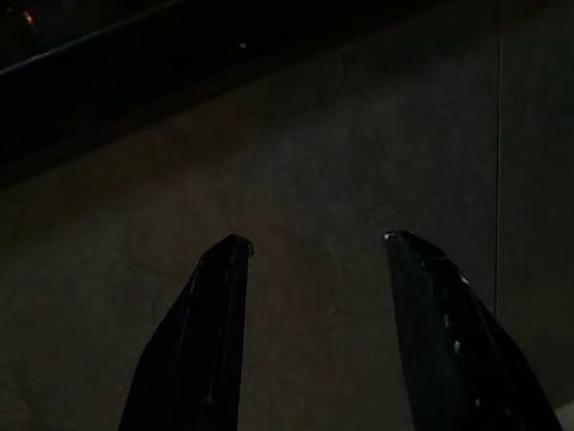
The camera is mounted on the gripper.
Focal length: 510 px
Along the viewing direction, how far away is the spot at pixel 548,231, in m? 0.475 m.
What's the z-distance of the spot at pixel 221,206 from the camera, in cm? 32.9 cm.
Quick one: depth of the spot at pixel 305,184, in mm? 342 mm.
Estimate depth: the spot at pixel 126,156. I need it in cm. 28.6 cm.
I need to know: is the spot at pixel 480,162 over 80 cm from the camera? No.
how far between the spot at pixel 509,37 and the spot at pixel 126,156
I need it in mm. 260 mm.
